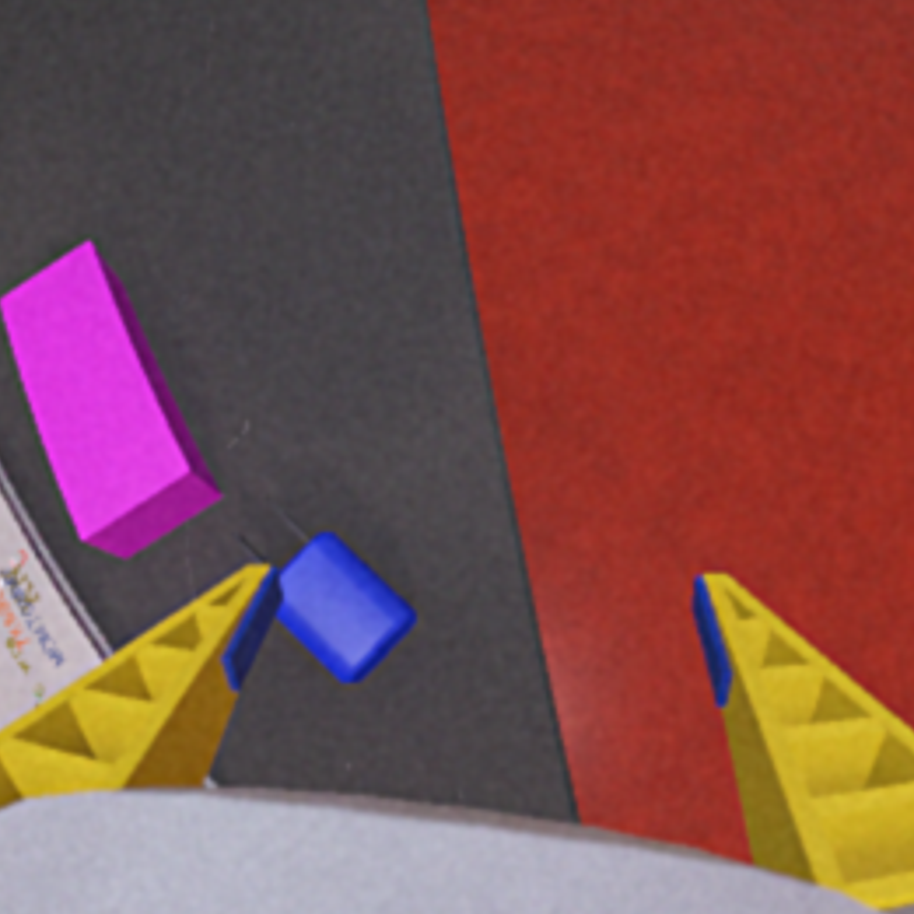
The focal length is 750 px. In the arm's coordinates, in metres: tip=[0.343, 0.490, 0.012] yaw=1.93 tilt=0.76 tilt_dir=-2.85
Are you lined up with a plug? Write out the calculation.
Plug: at (337, 604)
Spot straight below the gripper: (489, 627)
Offset right in the image ≈ -0.034 m
Offset up in the image ≈ 0.002 m
Image right, in the arm's axes = (cos(yaw), sin(yaw)) = (cos(1.93), sin(1.93)) = (-0.352, 0.936)
Image up, in the arm's axes = (-sin(yaw), cos(yaw)) = (-0.936, -0.352)
Move = offset right × image right + offset up × image up = -0.034 × (-0.352, 0.936) + 0.002 × (-0.936, -0.352) = (0.010, -0.033) m
Target = tip + move = (0.343, 0.490) + (0.010, -0.033) = (0.353, 0.457) m
Length of the move = √(0.010² + (-0.033)²) = 0.034 m
Lined up (within 0.02 m)? 0.034 ≥ 0.02, so no
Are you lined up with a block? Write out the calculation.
Block: at (103, 407)
Spot straight below the gripper: (489, 627)
Offset right in the image ≈ -0.101 m
Offset up in the image ≈ 0.046 m
Image right, in the arm's axes = (cos(yaw), sin(yaw)) = (cos(1.93), sin(1.93)) = (-0.352, 0.936)
Image up, in the arm's axes = (-sin(yaw), cos(yaw)) = (-0.936, -0.352)
Move = offset right × image right + offset up × image up = -0.101 × (-0.352, 0.936) + 0.046 × (-0.936, -0.352) = (-0.008, -0.111) m
Target = tip + move = (0.343, 0.490) + (-0.008, -0.111) = (0.335, 0.379) m
Length of the move = √((-0.008)² + (-0.111)²) = 0.111 m
Lined up (within 0.02 m)? 0.111 ≥ 0.02, so no
